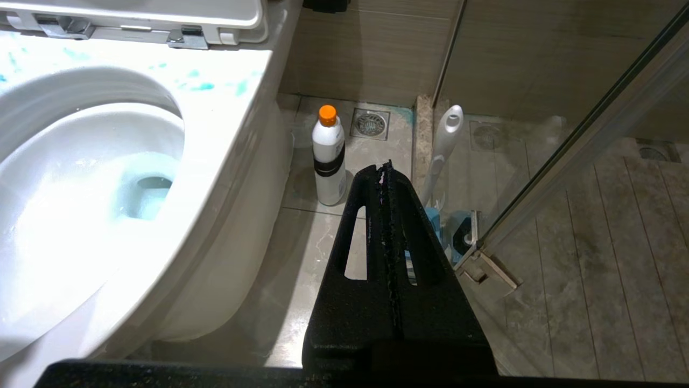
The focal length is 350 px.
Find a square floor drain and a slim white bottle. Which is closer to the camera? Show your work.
Square floor drain: pixel (369, 122), depth ≈ 97.3 cm
Slim white bottle: pixel (329, 132), depth ≈ 63.6 cm
Comparison: 63.6 < 97.3
Answer: slim white bottle
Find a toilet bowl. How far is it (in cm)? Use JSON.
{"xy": [147, 136], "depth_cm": 54.8}
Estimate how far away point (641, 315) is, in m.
0.688
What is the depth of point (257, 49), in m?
0.483
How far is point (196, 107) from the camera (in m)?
0.434
